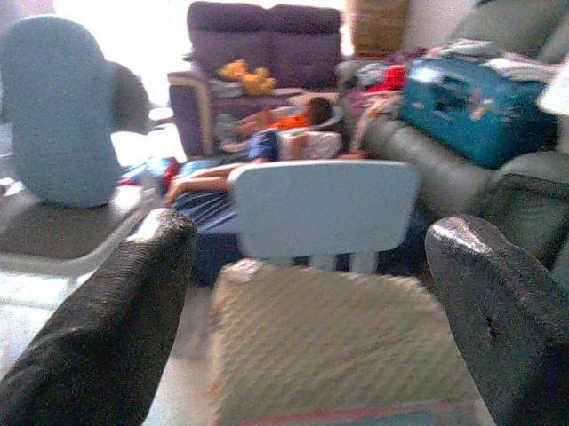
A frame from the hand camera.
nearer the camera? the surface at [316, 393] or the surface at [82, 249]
the surface at [316, 393]
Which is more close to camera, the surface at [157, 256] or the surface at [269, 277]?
the surface at [157, 256]
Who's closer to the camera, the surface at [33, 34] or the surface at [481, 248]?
the surface at [481, 248]
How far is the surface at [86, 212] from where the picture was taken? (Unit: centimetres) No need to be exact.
about 90 centimetres
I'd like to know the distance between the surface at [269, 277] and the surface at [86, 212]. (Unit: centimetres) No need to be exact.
about 52 centimetres
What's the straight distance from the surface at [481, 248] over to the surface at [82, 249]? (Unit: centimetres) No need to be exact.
about 87 centimetres
